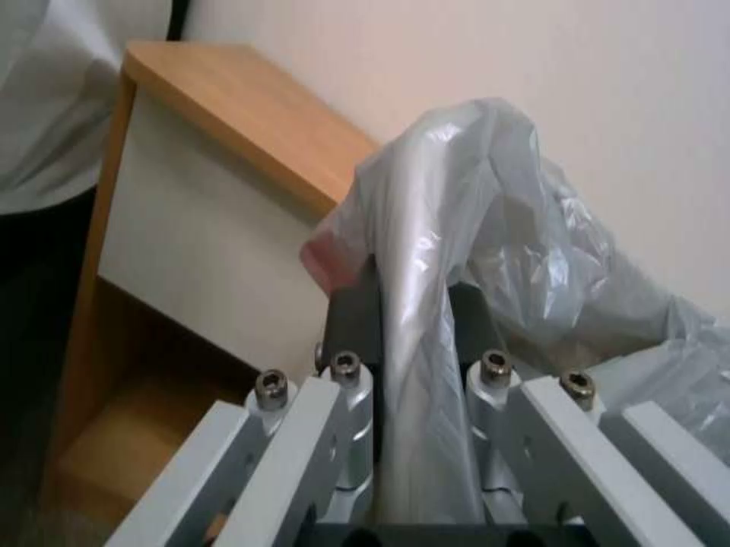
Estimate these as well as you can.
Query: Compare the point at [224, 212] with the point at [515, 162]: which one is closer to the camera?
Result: the point at [515, 162]
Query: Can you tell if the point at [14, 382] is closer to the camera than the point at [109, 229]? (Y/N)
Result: N
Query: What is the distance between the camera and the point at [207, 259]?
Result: 33.0cm
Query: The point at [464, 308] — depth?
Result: 11.2cm
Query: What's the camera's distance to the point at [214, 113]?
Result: 27.6cm
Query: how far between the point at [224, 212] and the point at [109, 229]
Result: 10.5cm
